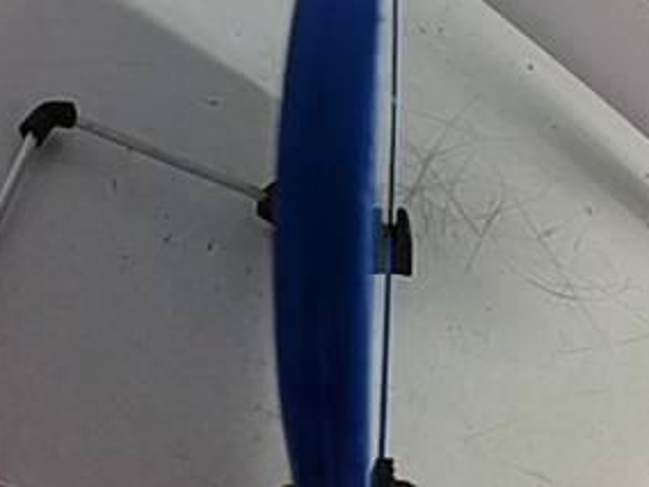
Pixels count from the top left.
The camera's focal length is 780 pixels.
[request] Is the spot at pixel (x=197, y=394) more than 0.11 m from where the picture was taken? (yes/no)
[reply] Yes.
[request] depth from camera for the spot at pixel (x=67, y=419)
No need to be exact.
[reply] 23 cm.
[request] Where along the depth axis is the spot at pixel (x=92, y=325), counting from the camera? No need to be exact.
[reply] 26 cm.
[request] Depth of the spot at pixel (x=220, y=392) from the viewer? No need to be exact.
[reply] 27 cm.
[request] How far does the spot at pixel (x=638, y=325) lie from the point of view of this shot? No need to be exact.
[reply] 46 cm.
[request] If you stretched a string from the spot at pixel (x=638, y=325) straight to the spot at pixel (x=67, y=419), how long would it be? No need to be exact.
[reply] 36 cm.
